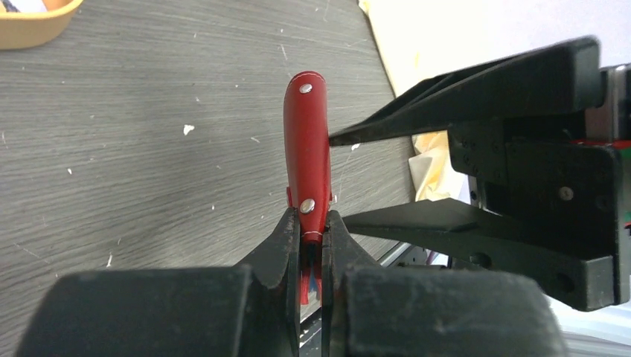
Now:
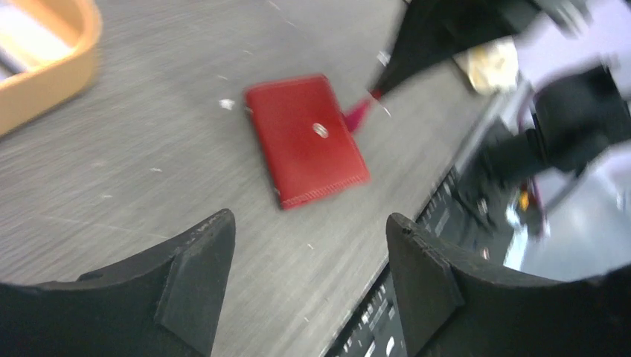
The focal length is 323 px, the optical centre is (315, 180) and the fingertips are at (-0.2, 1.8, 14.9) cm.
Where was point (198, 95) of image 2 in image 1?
[163, 109]
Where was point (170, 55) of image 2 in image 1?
[154, 53]
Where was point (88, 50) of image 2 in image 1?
[67, 13]
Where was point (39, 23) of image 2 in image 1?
out of view
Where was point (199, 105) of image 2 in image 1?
[158, 119]
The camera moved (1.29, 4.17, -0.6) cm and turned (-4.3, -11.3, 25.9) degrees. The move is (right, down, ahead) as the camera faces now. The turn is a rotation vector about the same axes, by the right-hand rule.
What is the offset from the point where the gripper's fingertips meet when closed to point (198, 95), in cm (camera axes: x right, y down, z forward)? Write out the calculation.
In image 1: (163, 109)
Lens distortion: small
Corrected for the turn = (163, 109) rotated by (4.3, 11.3, -25.9) degrees = (213, 146)
Shift in y = 146 - 95 = 51 px
Pixels from centre = 146 - 180 = -34 px
Depth = (focal length · move down - pixels from centre · move ahead) / shift = (323 · 4.17 - (-34) · (-0.6)) / 51 = (1346.91 - 20.4) / 51 = 1326.51 / 51 = 26.0 cm
Right of the camera = (x - centre x) · depth / focal length = (198 - 315) · 26.0 / 323 = -9.4 cm
Down from the camera = (y - centre y) · depth / focal length = (95 - 180) · 26.0 / 323 = -6.8 cm
Offset = (right, down, depth) - fingertips = (-9.4, -6.8, 26.0) - (-0.2, 1.8, 14.9) = (-9.2, -8.6, 11.1) cm
Between the fingers? no
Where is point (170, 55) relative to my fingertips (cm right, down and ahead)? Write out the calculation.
In image 1: (154, 53)
Lens distortion: small
Corrected for the turn = (154, 53) rotated by (4.3, 11.3, -25.9) degrees = (182, 103)
Shift in y = 103 - 55 = 48 px
Pixels from centre = 103 - 180 = -77 px
Depth = (focal length · move down - pixels from centre · move ahead) / shift = (323 · 4.17 - (-77) · (-0.6)) / 48 = (1346.91 - 46.2) / 48 = 1300.71 / 48 = 27.1 cm
Right of the camera ≈ -12.3 cm
Down from the camera ≈ -10.6 cm
Offset = (right, down, depth) - fingertips = (-12.3, -10.6, 27.1) - (-0.2, 1.8, 14.9) = (-12.1, -12.4, 12.2) cm
Between the fingers? no
